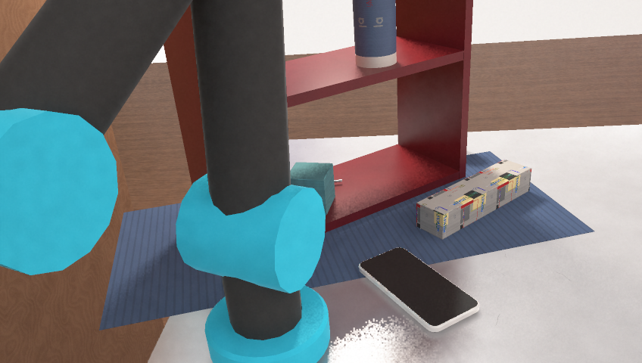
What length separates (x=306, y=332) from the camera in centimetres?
54.7

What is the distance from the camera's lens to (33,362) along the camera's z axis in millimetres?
853

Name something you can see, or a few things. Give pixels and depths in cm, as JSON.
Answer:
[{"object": "box", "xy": [472, 198], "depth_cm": 75.2}, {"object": "phone", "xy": [419, 289], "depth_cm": 63.5}]

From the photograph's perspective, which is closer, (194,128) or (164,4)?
(164,4)

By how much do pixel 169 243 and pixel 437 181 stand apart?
16.30 inches

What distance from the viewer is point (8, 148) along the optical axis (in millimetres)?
299

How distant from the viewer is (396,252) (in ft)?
2.310

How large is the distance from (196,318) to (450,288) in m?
0.293

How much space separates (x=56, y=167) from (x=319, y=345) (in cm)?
32.1

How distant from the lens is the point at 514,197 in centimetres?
81.7

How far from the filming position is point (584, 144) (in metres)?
0.973

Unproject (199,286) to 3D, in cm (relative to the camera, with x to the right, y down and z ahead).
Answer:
(-15.1, 13.0, 68.7)

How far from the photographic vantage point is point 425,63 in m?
0.768

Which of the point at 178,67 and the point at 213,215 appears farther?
the point at 178,67

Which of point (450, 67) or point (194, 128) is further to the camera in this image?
point (450, 67)

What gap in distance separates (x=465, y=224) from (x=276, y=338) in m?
0.340

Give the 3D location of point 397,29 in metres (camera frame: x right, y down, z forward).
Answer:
(0.126, -0.252, 0.911)

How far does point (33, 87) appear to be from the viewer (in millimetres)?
330
